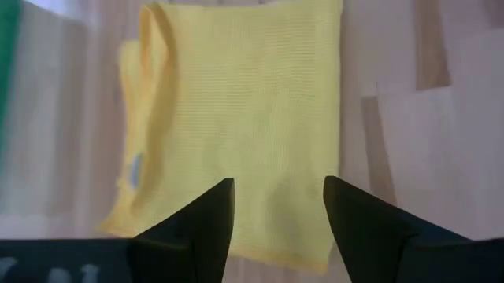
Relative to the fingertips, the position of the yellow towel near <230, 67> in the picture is higher.
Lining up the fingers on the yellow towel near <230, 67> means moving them 1 inch left and 2 inches up.
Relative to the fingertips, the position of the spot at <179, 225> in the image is lower.
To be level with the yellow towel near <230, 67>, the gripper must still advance 3 inches.
